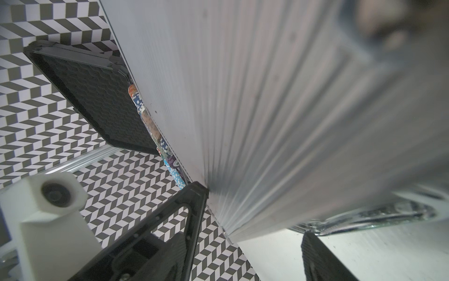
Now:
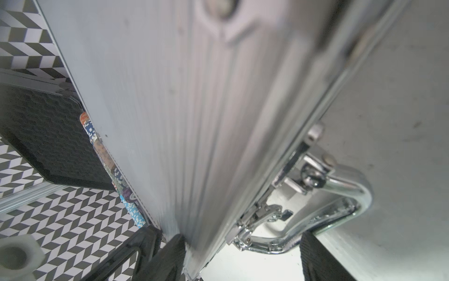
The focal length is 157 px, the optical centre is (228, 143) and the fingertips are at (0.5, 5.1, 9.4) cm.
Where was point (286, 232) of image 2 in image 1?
[326, 218]
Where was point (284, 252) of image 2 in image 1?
[323, 235]
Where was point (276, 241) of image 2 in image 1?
[315, 224]
